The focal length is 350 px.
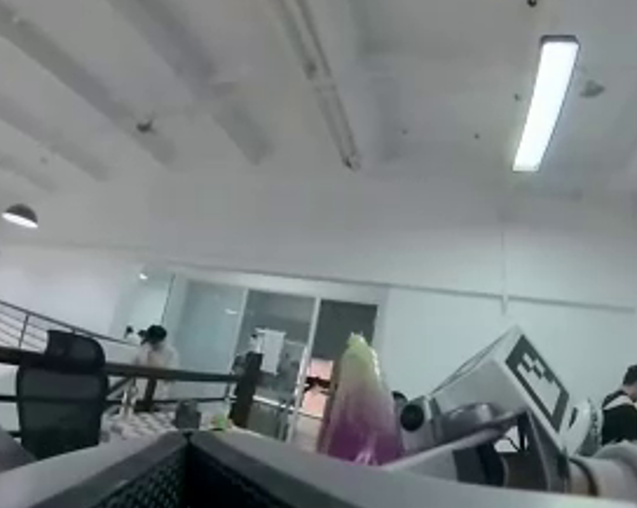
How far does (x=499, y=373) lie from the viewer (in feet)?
0.642

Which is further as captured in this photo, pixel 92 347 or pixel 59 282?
pixel 59 282

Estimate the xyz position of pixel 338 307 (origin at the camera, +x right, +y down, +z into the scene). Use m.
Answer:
(0.300, 0.774, 5.229)

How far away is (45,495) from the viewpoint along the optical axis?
0.051 m

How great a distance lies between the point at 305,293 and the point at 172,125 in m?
2.977

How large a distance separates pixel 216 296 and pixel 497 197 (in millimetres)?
3976

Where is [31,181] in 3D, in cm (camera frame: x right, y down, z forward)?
(-489.0, -134.5, 468.4)

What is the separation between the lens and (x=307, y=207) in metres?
3.998

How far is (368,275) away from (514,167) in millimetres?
1742

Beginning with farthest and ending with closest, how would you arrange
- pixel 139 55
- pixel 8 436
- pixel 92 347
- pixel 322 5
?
pixel 139 55
pixel 322 5
pixel 92 347
pixel 8 436

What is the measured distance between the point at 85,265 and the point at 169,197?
181.9cm

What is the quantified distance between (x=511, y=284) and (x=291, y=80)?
266.9 cm

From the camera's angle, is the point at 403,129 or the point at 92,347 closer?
the point at 92,347

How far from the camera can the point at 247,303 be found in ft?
17.791

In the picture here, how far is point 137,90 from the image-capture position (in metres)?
3.336

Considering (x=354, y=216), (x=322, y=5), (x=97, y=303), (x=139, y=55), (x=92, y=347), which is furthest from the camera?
(x=97, y=303)

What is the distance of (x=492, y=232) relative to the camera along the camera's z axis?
3412 mm

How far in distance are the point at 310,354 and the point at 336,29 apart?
4.070 m

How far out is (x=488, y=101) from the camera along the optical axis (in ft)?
9.546

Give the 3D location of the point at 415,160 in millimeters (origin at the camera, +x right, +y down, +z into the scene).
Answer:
(1053, -975, 3849)

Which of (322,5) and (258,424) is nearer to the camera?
(322,5)

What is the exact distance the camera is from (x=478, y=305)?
3259mm

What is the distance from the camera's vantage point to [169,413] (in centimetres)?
198.8
